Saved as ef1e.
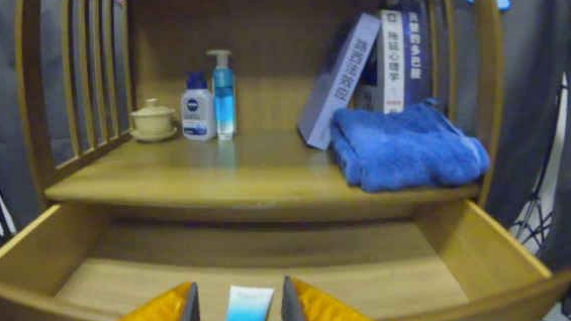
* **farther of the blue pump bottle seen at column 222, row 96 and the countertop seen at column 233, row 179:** the blue pump bottle
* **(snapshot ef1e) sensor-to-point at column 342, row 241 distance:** 18 inches
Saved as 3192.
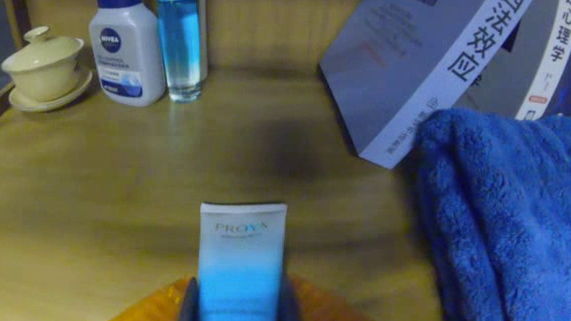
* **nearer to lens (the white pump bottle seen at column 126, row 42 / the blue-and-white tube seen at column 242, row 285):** the blue-and-white tube
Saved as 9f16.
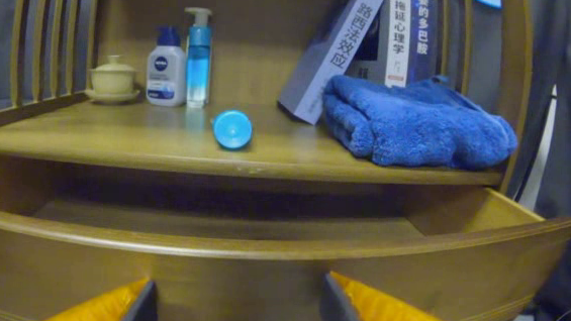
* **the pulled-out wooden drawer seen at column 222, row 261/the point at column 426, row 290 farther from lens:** the point at column 426, row 290
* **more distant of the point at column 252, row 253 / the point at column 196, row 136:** the point at column 196, row 136
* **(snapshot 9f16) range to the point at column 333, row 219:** 16 inches
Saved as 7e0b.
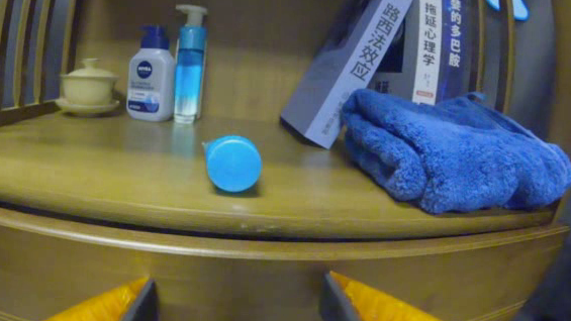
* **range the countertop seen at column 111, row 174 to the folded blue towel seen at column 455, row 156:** 9 inches
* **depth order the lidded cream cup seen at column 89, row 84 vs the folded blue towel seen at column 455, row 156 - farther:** the lidded cream cup
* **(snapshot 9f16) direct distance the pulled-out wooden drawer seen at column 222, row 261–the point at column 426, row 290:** 5 inches
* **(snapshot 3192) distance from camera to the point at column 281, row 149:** 10 inches
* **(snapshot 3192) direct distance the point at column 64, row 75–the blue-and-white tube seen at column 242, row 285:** 10 inches
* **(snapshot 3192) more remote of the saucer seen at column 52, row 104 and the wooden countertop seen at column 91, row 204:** the saucer
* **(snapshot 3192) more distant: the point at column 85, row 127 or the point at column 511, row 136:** the point at column 85, row 127
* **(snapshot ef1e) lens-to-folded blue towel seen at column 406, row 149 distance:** 14 inches
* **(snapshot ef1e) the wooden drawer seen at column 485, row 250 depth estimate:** 12 inches
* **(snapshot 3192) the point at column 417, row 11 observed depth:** 8 inches
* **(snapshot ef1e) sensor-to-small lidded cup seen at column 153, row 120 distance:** 22 inches
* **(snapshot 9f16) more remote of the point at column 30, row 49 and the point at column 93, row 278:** the point at column 30, row 49
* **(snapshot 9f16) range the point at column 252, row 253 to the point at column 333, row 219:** 11 inches
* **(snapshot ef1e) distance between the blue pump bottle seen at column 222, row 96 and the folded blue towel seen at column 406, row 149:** 14 inches
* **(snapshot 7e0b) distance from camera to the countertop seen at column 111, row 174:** 8 inches
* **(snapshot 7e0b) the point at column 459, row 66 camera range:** 14 inches
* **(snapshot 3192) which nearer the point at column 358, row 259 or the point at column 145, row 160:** the point at column 358, row 259
